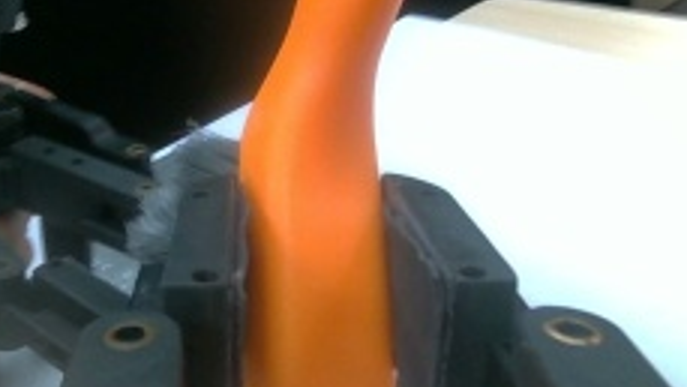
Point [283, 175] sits 9 cm from the camera.
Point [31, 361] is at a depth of 34 cm.
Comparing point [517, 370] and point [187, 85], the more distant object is point [187, 85].
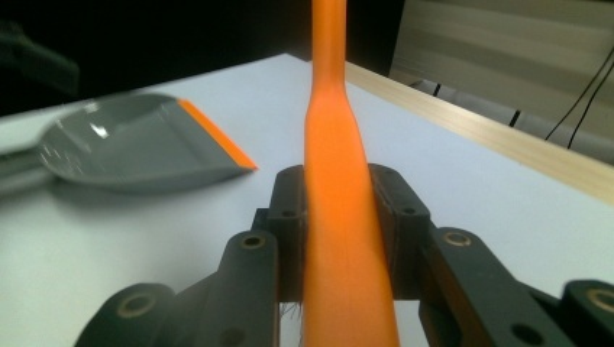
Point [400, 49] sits 147 cm from the camera.
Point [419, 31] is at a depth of 137 cm.
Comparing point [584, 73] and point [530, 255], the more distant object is point [584, 73].
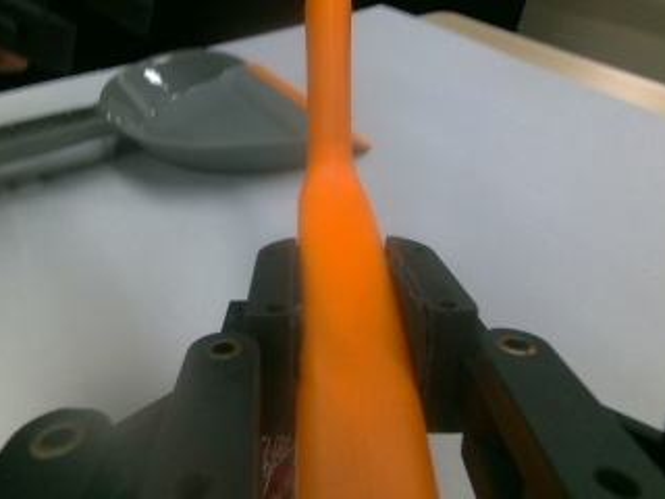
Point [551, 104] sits 35 cm from the camera.
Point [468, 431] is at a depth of 8 cm.
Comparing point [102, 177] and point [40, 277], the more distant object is point [102, 177].
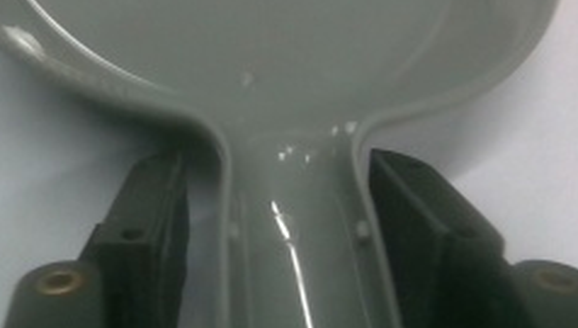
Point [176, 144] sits 12 cm from the camera.
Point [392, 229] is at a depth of 9 cm.
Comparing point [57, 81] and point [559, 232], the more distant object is point [559, 232].
